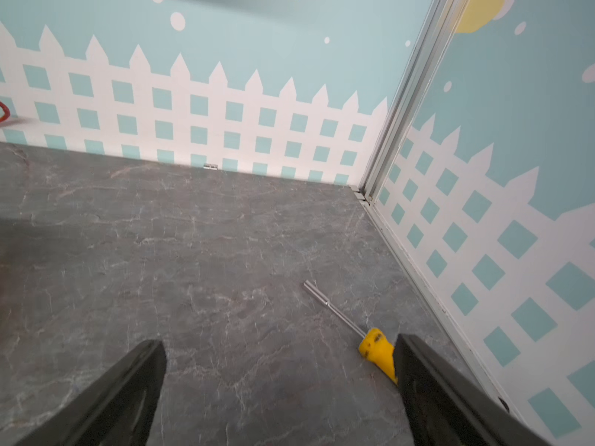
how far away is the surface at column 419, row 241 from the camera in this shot About 0.446 metres.
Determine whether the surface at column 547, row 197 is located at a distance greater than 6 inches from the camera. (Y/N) Y.
